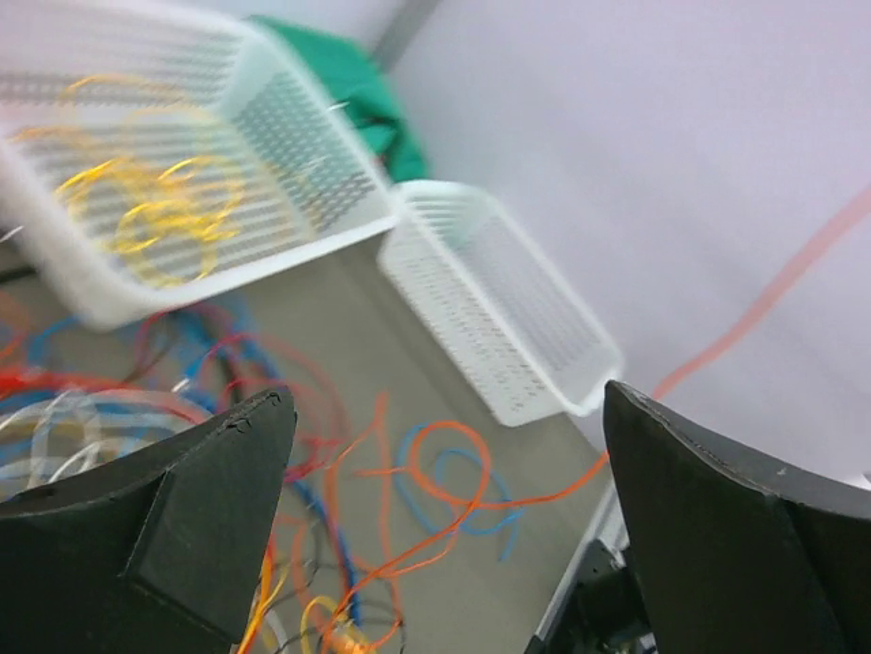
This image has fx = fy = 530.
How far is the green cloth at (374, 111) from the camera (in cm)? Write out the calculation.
Real span ≈ 24.9 cm
Edges: (300, 27), (426, 170)
Span in pixels = sqrt((426 - 300)^2 + (170 - 27)^2) = 191 px
Depth = focal length * real span / span in pixels = 530 * 24.9 / 191 = 69.1 cm
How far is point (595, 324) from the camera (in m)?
0.79
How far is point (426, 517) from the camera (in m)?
0.49
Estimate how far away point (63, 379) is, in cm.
34.8
